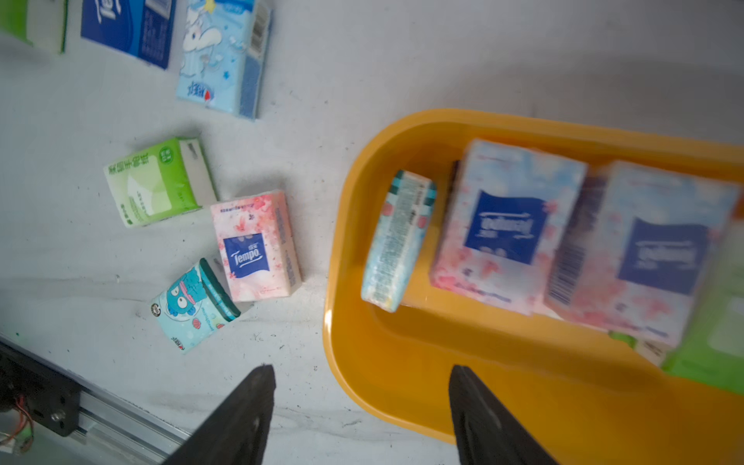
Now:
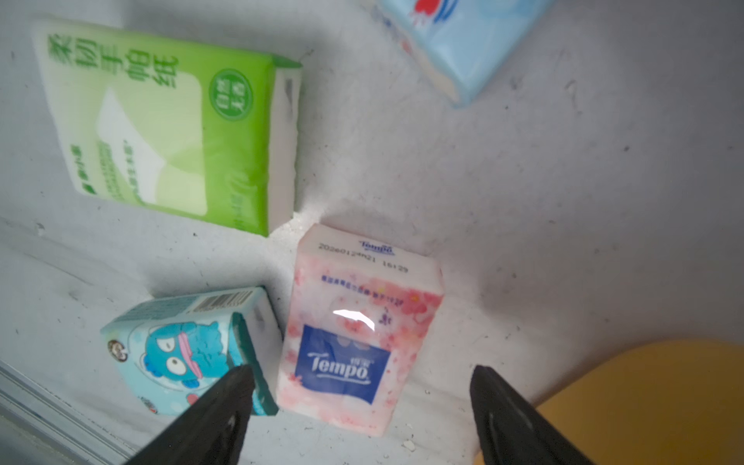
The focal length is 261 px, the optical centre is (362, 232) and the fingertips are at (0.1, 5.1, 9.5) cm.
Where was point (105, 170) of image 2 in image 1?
[133, 208]
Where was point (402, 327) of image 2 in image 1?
[259, 217]
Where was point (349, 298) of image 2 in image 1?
[233, 214]
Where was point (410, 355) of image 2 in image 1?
[272, 231]
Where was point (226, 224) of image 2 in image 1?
[182, 211]
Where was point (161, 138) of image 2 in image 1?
[148, 183]
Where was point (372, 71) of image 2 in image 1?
[224, 127]
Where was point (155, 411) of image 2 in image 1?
[182, 346]
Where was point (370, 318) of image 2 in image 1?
[245, 219]
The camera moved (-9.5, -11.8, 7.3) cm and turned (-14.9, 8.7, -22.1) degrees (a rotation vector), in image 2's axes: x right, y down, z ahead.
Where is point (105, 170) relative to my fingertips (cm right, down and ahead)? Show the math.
Match in image 1: (133, 208)
Lens distortion: small
Without the rotation = (133, 208) rotated by (14.9, -8.7, 22.1) degrees = (67, 4)
Parallax in y = 4 - 170 = -166 px
Pixels from centre = 4 - 232 = -228 px
Depth = (focal length * move down - pixels from centre * move ahead) / parallax = (261 * (-11.8) - (-228) * 7.3) / (-166) = (-3079.8 - (-1664.4)) / (-166) = -1415.4 / (-166) = 8.5 cm
Right of the camera = (x - centre x) * depth / focal length = (105 - 362) * 8.5 / 261 = -8.4 cm
Down from the camera = (y - centre y) * depth / focal length = (170 - 232) * 8.5 / 261 = -2.0 cm
From the fingertips = (right, down, depth) - fingertips = (-8.4, -2.0, 8.5) - (0.1, 5.1, 9.5) = (-8.5, -7.1, -1.0) cm
Between the fingers? no
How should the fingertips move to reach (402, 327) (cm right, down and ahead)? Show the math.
Match in image 1: (259, 217)
Lens distortion: small
Without the rotation = (259, 217) rotated by (14.9, -8.7, 22.1) degrees = (231, 91)
Parallax in y = 91 - 327 = -236 px
Pixels from centre = 91 - 232 = -141 px
Depth = (focal length * move down - pixels from centre * move ahead) / parallax = (261 * (-11.8) - (-141) * 7.3) / (-236) = (-3079.8 - (-1029.3)) / (-236) = -2050.5 / (-236) = 8.7 cm
Right of the camera ~ 1.3 cm
Down from the camera ~ 3.0 cm
From the fingertips = (right, down, depth) - fingertips = (1.3, 3.0, 8.7) - (0.1, 5.1, 9.5) = (1.2, -2.1, -0.8) cm
Between the fingers? no
